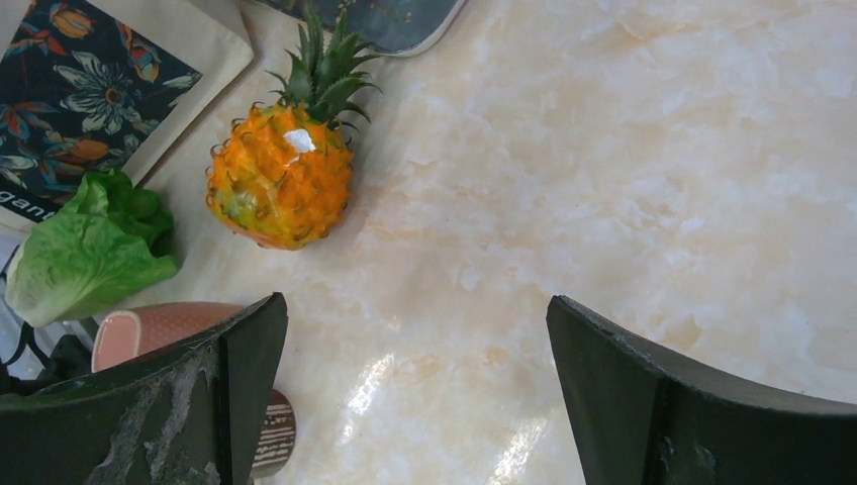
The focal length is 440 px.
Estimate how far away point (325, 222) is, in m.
0.33
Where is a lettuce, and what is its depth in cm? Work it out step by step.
Pixel: (90, 257)
Opposite edges: (31, 324), (157, 197)
Apparent size = sqrt((157 - 31)^2 + (324 - 197)^2) = 179 px
Physical size: about 17.1 cm
Distance from the camera = focal length * physical size / apparent size = 440 * 17.1 / 179 = 42.0 cm
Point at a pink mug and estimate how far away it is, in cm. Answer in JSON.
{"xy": [140, 328], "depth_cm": 29.1}
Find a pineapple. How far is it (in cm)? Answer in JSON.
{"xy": [281, 167], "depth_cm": 29.6}
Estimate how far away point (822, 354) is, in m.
0.22
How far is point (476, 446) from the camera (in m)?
0.28
